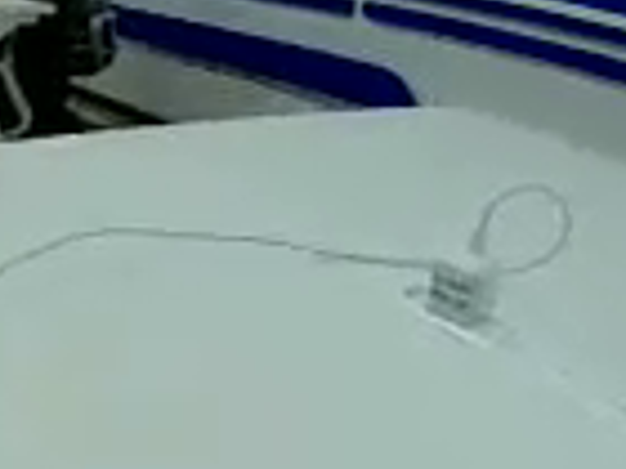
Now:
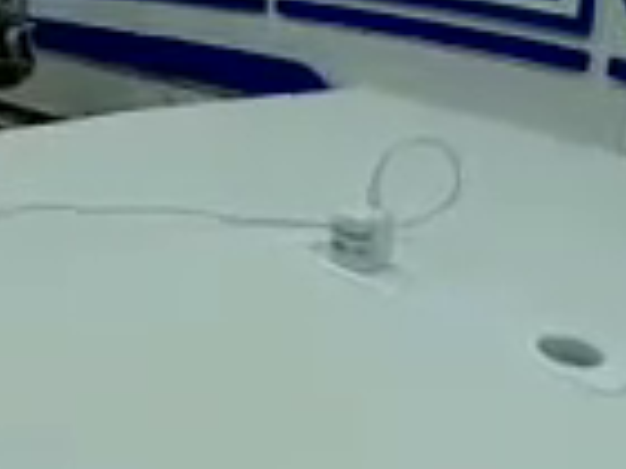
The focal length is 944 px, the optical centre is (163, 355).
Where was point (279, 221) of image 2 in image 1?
[371, 258]
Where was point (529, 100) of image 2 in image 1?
[621, 127]
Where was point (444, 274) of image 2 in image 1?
[546, 332]
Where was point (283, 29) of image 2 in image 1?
[370, 33]
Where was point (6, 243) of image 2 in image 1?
[80, 265]
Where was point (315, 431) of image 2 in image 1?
out of view
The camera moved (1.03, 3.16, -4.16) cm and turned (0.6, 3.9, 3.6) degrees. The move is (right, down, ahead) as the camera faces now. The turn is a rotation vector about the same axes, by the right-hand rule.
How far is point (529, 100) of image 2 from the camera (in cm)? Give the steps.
Same point in image 1: (621, 127)
Lens distortion: too large to triangulate
Depth ≈ 233.1 cm
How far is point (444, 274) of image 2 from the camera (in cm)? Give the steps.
Same point in image 1: (546, 332)
Lens distortion: too large to triangulate
Depth ≈ 63.1 cm
